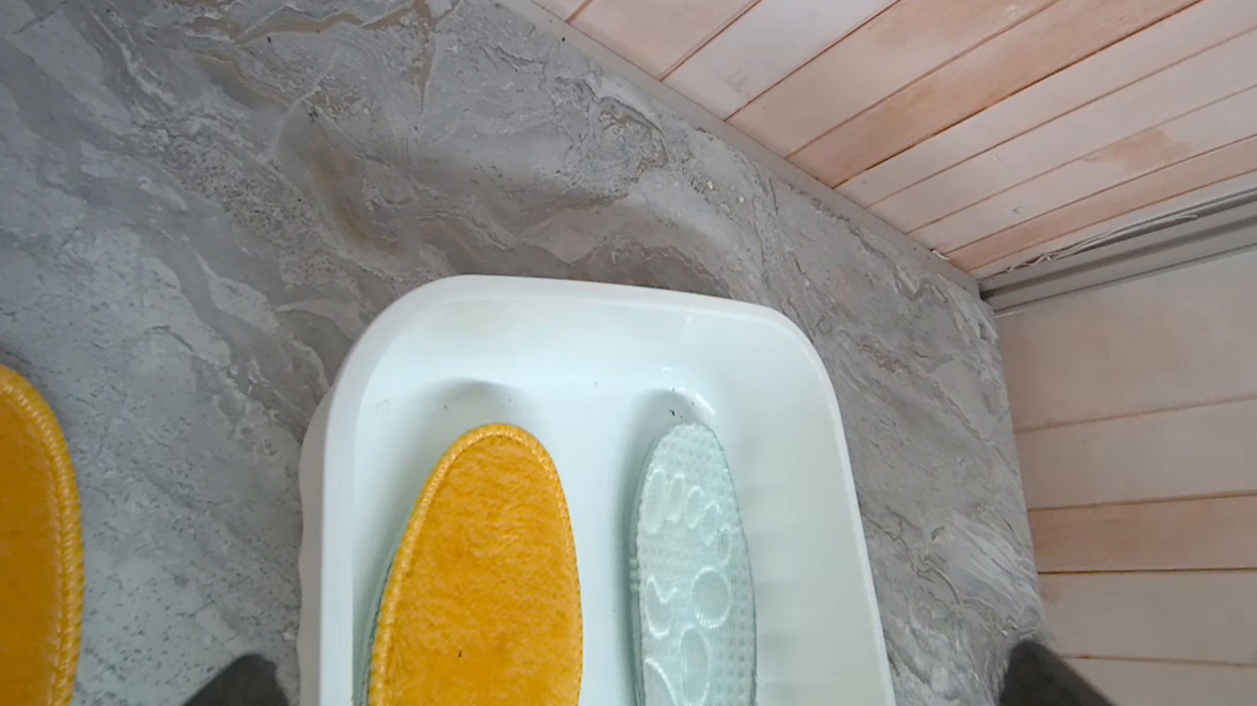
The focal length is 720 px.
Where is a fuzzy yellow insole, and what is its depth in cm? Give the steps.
Pixel: (481, 621)
Edge pixels: (371, 662), (580, 662)
Apparent size = 580 - 371 = 209 px
Physical size ~ 7.5 cm
Distance = focal length * physical size / apparent size = 720 * 7.5 / 209 = 25.8 cm
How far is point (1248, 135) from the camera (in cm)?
53.7
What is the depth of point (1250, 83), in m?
0.487
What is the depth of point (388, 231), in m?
0.291
